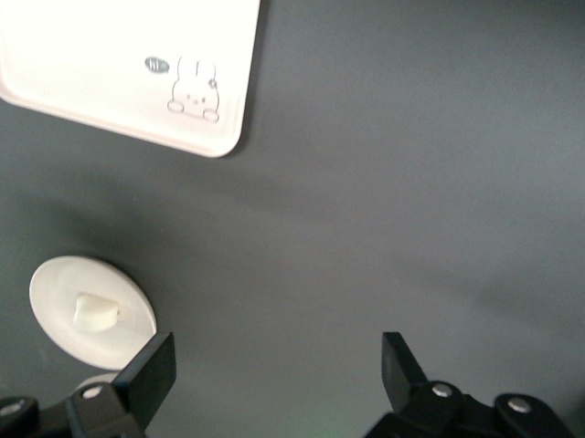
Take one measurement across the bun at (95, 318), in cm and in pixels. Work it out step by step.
True size: about 4.8 cm
Edge pixels: (93, 331), (99, 297)
Apparent size = sqrt((99 - 93)^2 + (331 - 297)^2) = 35 px
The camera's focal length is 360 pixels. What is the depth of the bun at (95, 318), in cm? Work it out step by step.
Depth = focal length * true size / apparent size = 360 * 4.8 / 35 = 49.4 cm
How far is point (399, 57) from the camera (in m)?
0.33
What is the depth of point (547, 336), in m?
0.42
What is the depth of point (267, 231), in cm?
42.9
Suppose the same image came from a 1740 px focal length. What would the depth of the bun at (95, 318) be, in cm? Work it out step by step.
Depth = focal length * true size / apparent size = 1740 * 4.8 / 35 = 238.6 cm
